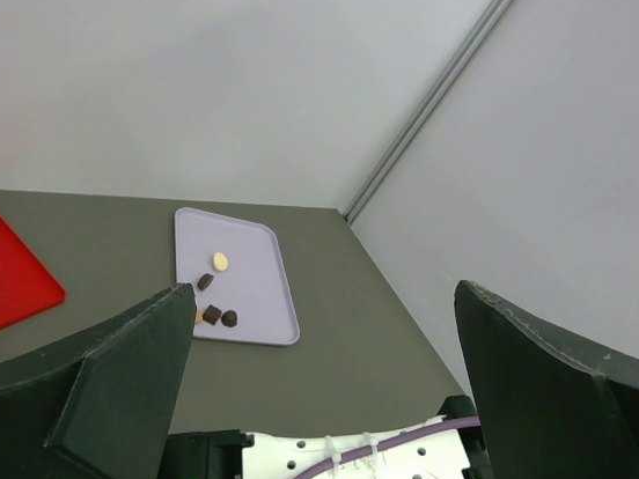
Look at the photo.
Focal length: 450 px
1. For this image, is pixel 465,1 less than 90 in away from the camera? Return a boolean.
true
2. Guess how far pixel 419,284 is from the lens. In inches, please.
It's 43.3 in away.
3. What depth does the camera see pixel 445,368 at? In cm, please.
Approximately 97.5 cm.
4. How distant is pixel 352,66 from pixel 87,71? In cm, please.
Around 48.2 cm, point to point.
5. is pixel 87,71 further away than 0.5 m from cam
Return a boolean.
true
